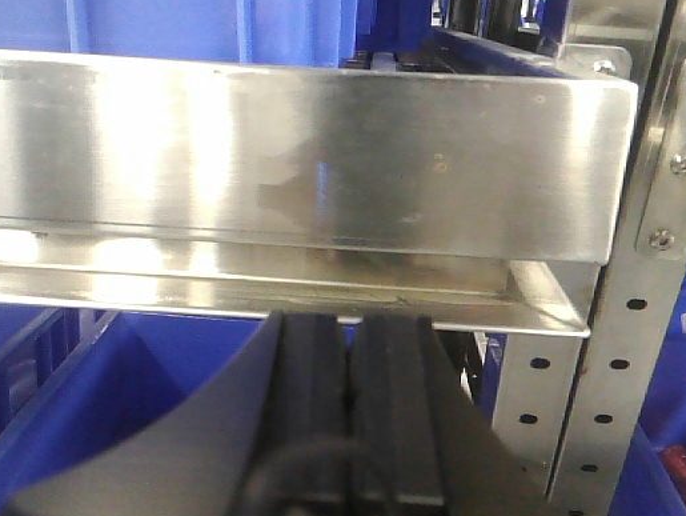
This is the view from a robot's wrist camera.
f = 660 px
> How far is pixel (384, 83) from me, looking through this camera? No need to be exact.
I'd say 0.23 m.
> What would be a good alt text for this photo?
A wrist camera view of a shiny metal shelf with blue plastic bins above and below it, and dark gripper fingers in the foreground.
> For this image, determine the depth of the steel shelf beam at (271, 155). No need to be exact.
Estimated at 0.24 m.
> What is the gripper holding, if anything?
It doesn't appear to be holding anything.
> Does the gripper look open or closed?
Closed, or very nearly so
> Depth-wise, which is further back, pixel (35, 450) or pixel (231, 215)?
pixel (35, 450)
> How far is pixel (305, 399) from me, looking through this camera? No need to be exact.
Around 0.09 m.
